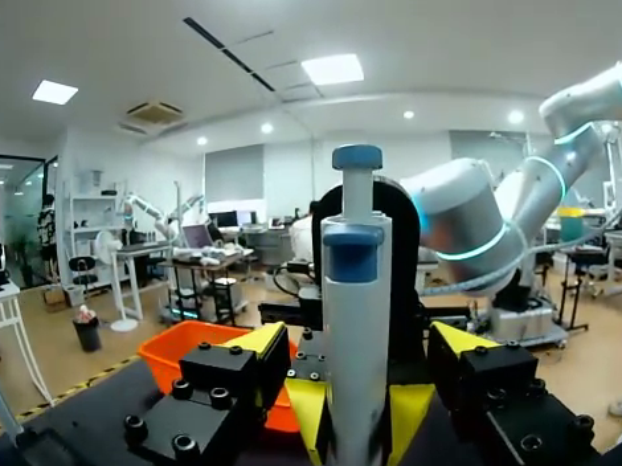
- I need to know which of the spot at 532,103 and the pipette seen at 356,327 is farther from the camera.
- The spot at 532,103
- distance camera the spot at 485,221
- 27.2 cm
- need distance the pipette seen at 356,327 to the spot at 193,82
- 354.7 cm
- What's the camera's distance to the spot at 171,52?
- 206.1 cm
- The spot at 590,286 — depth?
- 209.2 cm
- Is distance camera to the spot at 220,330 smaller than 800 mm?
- Yep
